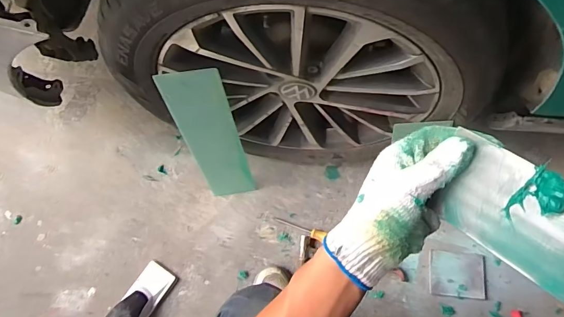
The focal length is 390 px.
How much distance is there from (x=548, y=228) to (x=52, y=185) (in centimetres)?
104.0

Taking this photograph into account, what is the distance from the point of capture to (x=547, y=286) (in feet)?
0.86

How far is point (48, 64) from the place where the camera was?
3.576 ft

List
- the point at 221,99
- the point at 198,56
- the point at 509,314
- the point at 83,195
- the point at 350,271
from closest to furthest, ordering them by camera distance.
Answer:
the point at 350,271, the point at 198,56, the point at 221,99, the point at 509,314, the point at 83,195

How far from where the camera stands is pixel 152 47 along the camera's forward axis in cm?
56.3

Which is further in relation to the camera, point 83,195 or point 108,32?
point 83,195

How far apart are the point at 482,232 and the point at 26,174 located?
1.06 m

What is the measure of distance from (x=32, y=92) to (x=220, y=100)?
36.5cm

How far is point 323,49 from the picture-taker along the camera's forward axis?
1.968ft

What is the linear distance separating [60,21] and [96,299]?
59.1 centimetres

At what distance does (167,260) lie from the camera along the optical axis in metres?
0.92

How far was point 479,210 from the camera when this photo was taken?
29.8 centimetres

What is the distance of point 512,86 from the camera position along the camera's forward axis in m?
0.73

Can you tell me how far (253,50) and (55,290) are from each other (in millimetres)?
738

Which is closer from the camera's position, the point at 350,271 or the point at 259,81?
the point at 350,271

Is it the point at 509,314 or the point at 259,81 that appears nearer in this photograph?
the point at 259,81

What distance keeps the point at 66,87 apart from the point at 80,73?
2.29 inches

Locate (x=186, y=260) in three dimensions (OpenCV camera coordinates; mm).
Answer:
(-220, 237, 922)

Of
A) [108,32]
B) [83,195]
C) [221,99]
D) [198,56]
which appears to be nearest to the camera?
[108,32]

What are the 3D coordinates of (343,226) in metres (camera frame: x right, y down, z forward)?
(0.052, 0.058, 0.334)

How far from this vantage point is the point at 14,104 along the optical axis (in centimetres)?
110.7

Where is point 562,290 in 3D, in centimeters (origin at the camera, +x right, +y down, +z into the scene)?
(18.5, 8.7, 25.4)

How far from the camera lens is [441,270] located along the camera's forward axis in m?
0.89
